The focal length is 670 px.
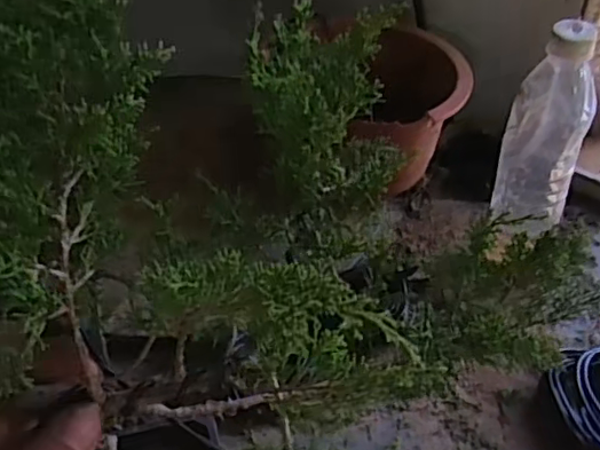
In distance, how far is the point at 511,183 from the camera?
0.530m

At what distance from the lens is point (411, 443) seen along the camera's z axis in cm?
45.8

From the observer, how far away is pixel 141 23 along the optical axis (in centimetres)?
84.9

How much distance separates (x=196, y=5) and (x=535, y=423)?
0.616 meters

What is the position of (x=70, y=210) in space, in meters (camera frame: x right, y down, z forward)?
(-0.081, -0.004, 0.248)

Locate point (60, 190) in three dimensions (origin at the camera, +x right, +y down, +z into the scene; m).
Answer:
(-0.082, -0.010, 0.242)

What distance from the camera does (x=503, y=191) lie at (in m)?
0.539

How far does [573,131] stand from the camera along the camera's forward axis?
487 millimetres

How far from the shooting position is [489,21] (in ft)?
2.421

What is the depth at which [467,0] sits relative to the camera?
0.736m

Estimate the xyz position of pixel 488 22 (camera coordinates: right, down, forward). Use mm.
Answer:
(202, -210, 738)

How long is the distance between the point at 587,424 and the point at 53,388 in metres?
0.343

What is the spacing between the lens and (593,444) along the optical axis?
424mm

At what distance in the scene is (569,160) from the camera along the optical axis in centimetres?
51.3
